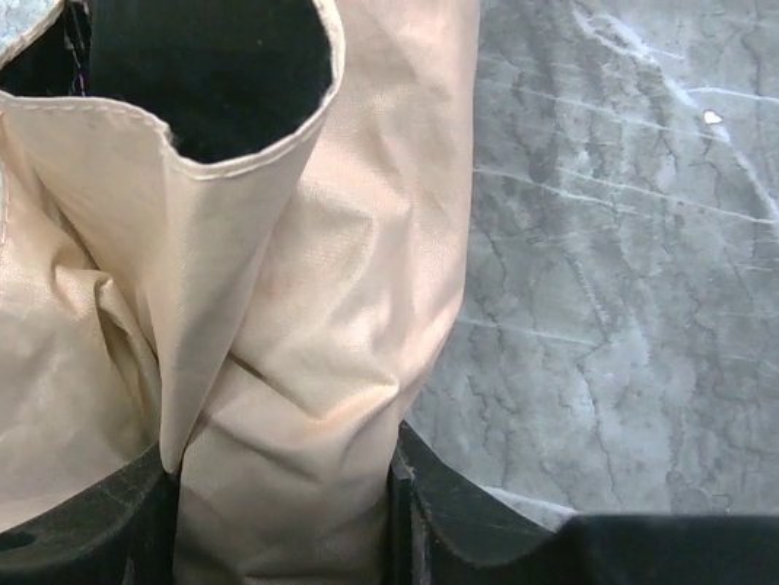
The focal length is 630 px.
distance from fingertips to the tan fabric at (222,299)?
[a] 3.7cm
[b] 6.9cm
b
